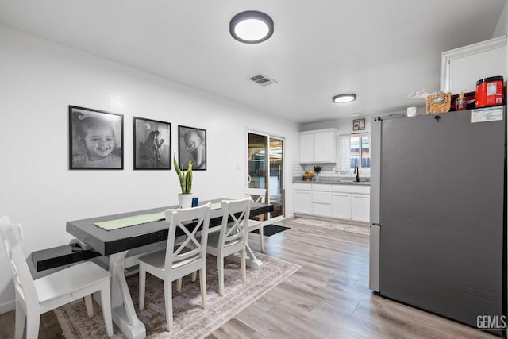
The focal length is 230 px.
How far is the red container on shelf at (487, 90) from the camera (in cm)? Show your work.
Edges: (489, 77), (489, 106)
Real span ≈ 21.1 cm
Apparent span = 106 - 77 = 29 px
Depth = focal length · real span / apparent span = 230 · 21.1 / 29 = 167.3 cm
